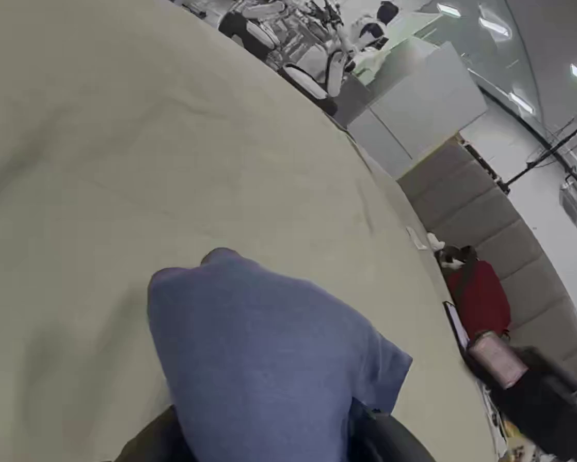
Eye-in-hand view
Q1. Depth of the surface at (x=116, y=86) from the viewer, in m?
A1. The surface at (x=116, y=86) sits about 0.230 m away.

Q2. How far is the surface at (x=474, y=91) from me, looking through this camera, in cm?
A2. The surface at (x=474, y=91) sits about 269.8 cm away.

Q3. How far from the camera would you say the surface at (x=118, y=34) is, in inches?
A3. I'd say 11.8 in.

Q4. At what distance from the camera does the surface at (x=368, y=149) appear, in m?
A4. Roughly 3.311 m.

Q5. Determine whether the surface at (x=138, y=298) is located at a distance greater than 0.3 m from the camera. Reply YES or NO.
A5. NO

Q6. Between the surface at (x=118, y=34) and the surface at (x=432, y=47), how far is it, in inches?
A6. The distance is about 135.1 in.

